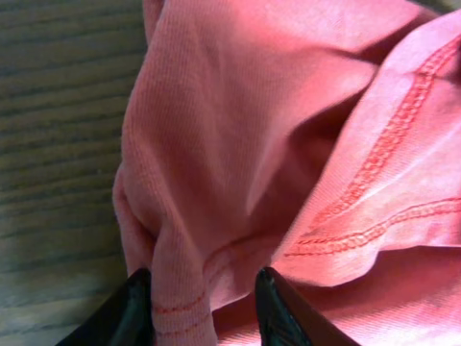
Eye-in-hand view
Straight-line distance, gripper fingertips to the stitched hem near (396, 135)?
=> 7.3 centimeters away.
